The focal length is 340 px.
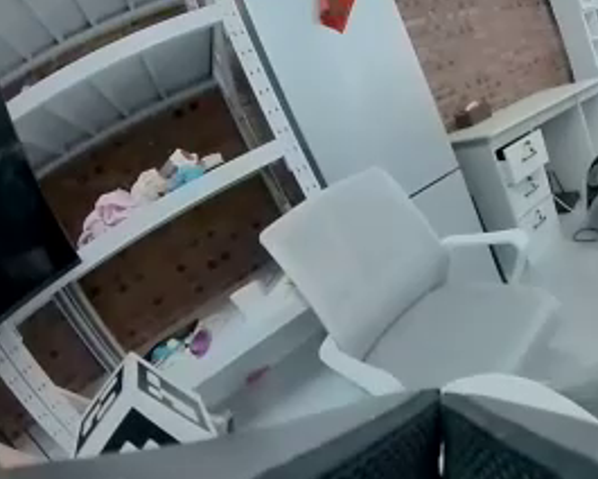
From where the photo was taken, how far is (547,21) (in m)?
1.818

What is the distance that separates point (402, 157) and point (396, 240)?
0.998ft

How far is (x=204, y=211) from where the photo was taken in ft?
4.979

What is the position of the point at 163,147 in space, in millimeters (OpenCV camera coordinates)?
(-557, -354, 1444)

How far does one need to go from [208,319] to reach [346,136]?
75.6 centimetres

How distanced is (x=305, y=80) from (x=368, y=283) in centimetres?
61.9

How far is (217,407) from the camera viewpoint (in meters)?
1.518

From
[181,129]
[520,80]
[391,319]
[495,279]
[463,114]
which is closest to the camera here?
[391,319]

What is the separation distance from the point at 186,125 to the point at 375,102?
80.7 centimetres

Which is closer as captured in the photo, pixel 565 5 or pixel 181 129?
pixel 181 129

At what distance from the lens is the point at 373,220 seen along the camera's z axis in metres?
0.978

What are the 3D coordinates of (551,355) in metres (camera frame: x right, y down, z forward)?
(0.810, 0.418, 0.896)

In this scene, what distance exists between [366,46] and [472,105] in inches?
37.68

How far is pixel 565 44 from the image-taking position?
5.935 ft

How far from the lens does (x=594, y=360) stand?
2.483ft

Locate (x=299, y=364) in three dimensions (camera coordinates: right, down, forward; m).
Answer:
(-0.020, 0.522, 1.459)

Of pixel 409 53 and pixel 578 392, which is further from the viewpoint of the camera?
pixel 409 53

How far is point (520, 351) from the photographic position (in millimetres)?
601

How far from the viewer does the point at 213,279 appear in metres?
1.557

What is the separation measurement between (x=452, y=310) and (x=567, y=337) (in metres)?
0.515

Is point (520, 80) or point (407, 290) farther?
point (520, 80)

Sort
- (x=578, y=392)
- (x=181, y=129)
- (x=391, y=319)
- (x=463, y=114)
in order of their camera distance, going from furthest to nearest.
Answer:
(x=463, y=114) > (x=181, y=129) > (x=391, y=319) > (x=578, y=392)

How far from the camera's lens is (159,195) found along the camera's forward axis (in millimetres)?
1008
